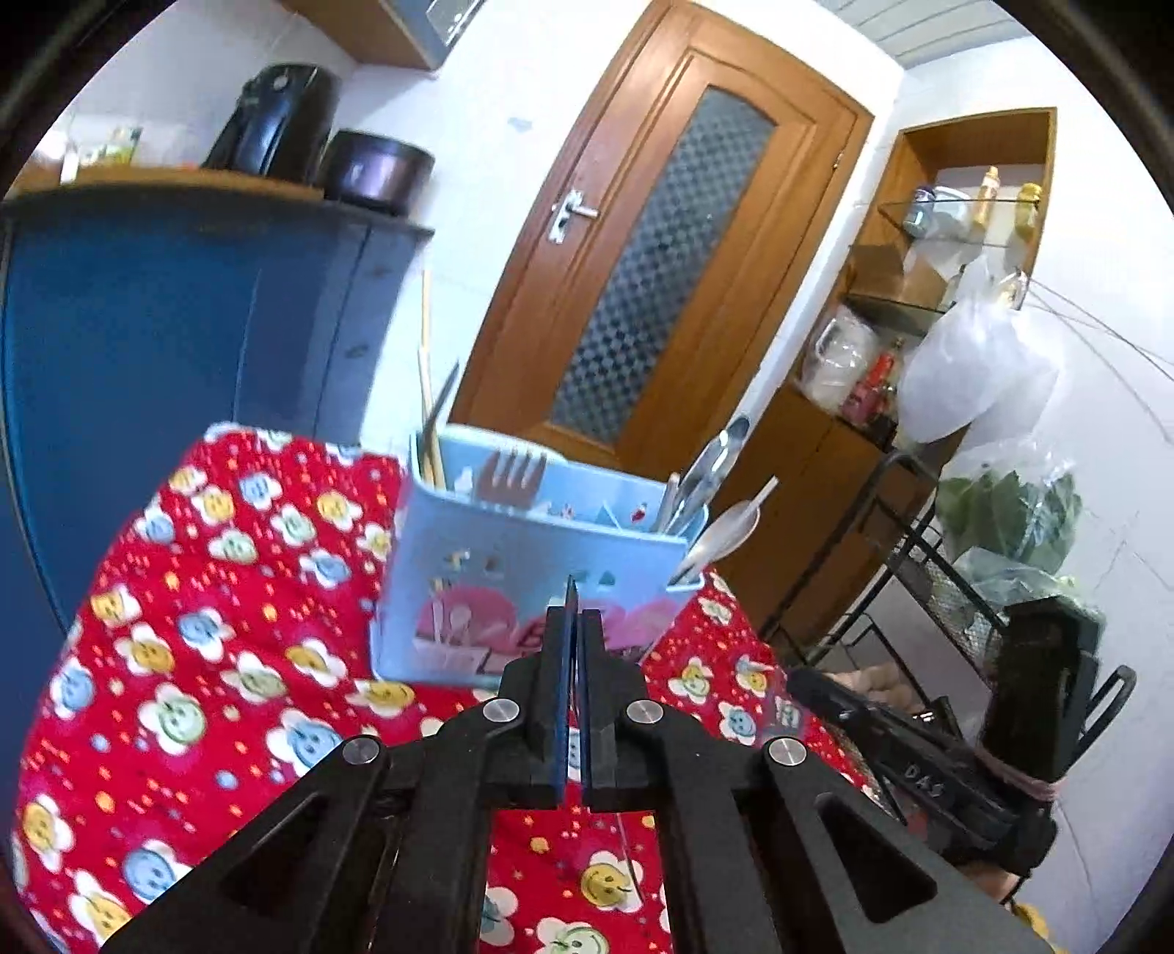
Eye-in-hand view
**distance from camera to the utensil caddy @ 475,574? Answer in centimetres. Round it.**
It's roughly 21cm from the lens.

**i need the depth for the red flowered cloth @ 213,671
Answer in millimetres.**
It's roughly 178mm from the lens.

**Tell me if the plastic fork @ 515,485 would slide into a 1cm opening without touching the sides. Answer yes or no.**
No.

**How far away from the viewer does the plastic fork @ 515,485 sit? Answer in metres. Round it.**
Maybe 0.18m.

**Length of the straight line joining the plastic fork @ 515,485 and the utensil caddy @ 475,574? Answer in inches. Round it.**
Roughly 2in.

